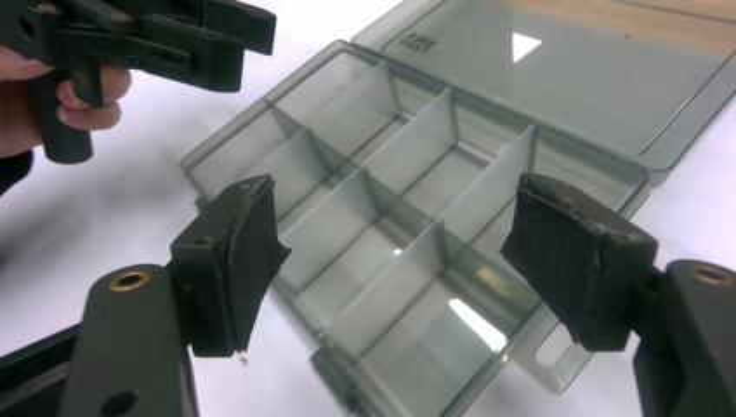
Query: Determine whether the surface at (101,185) is located at a distance greater than 130 millimetres from the camera. Write 1 for yes and 0 for no.
Result: 1
Query: Determine whether the surface at (452,28) is located at a distance greater than 120 millimetres from the camera. Write 1 for yes and 0 for no.
Result: 1
Query: Determine whether the surface at (486,388) is located at a distance greater than 300 millimetres from the camera. Write 1 for yes and 0 for no.
Result: 0
Query: Determine whether the surface at (273,249) is located at a distance greater than 230 millimetres from the camera. Write 1 for yes and 0 for no.
Result: 0
Query: Determine whether the surface at (176,58) is located at a distance greater than 60 millimetres from the camera. Write 1 for yes and 0 for no.
Result: 1
Query: Determine whether the surface at (466,44) is located at a distance greater than 110 millimetres from the camera. Write 1 for yes and 0 for no.
Result: 1
